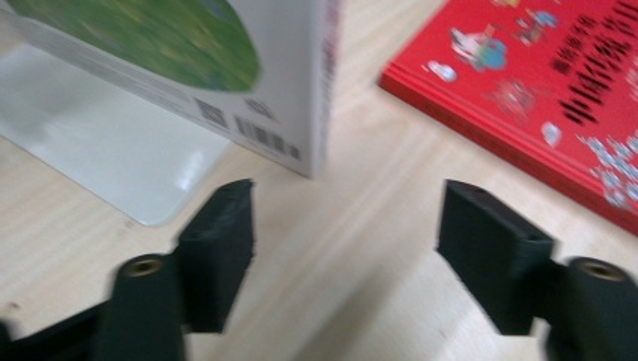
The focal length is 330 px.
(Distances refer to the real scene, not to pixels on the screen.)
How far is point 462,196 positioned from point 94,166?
0.506 ft

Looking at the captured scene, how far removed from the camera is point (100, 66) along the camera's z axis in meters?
0.158

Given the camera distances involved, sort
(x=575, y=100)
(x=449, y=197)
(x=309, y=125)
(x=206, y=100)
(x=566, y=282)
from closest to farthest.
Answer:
1. (x=566, y=282)
2. (x=449, y=197)
3. (x=309, y=125)
4. (x=206, y=100)
5. (x=575, y=100)

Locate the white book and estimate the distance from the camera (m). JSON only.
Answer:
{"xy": [226, 83], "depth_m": 0.115}

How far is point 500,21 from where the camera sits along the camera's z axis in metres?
0.187

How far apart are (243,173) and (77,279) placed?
0.077 metres

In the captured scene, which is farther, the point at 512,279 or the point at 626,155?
the point at 626,155

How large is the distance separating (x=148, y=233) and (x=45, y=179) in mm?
56

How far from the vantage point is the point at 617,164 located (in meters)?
0.147

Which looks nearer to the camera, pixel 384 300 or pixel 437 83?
pixel 384 300

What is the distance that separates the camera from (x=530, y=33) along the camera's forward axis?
0.183m

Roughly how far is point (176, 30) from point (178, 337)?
9.3 cm

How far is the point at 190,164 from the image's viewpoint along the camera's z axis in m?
0.151

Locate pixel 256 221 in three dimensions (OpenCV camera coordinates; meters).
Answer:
(-0.027, 0.018, 0.141)

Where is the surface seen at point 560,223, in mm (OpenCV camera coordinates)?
(108, 19, 145)

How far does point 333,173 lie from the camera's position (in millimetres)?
152

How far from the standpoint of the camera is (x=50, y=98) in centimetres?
16.4

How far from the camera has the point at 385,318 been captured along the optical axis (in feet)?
0.412
